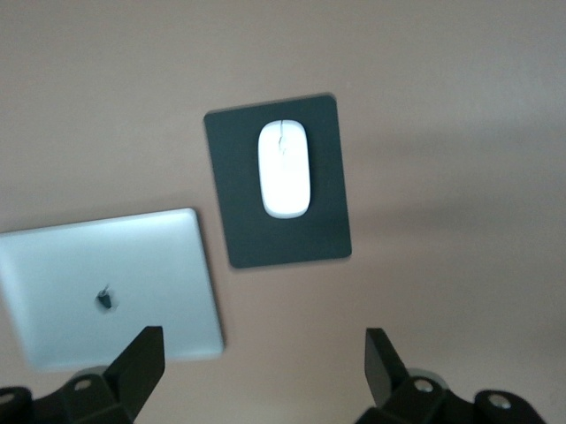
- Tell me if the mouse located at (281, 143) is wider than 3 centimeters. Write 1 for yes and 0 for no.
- 1
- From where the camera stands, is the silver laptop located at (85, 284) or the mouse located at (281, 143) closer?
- The mouse.
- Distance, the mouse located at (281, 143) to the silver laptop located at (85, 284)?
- Around 33.9 centimeters.
